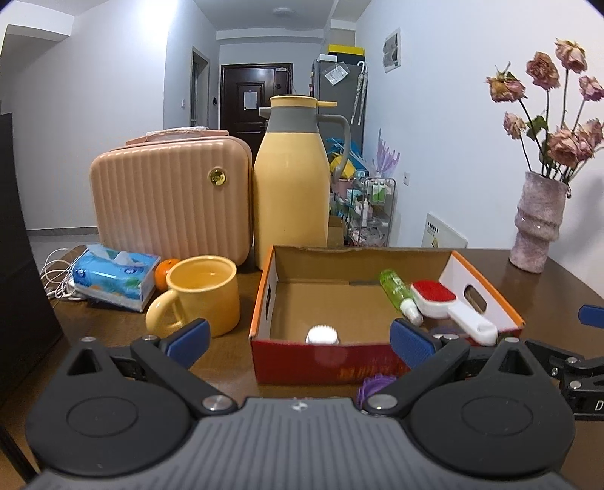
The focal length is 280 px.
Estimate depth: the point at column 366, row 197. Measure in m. 2.027 meters.
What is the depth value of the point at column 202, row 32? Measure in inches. 106.7 inches.
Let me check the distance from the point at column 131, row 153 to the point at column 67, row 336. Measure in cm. 30.9 centimeters.
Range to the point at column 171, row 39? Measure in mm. 1926 millimeters.
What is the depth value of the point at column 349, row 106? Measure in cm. 266.8 centimeters.
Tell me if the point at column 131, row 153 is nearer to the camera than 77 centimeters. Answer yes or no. Yes.
